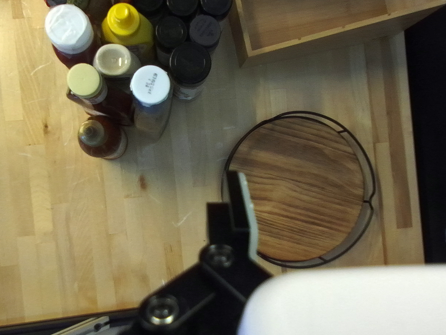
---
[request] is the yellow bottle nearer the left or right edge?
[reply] left
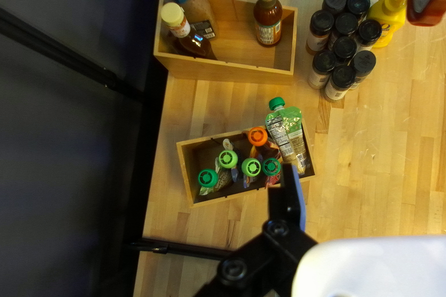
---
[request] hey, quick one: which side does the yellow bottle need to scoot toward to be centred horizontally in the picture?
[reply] left
